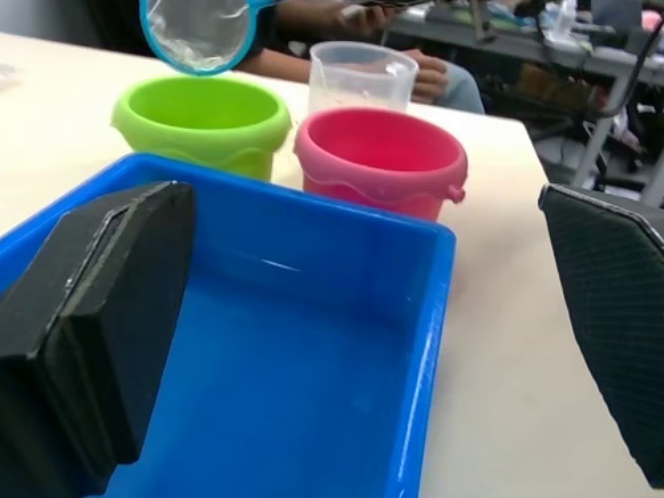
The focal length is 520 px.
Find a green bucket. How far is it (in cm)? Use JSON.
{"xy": [206, 108], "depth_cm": 38.5}
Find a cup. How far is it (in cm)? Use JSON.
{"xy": [355, 75], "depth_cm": 38.4}
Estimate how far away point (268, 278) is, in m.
0.316
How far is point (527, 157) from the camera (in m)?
0.553
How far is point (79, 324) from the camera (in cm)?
5.7
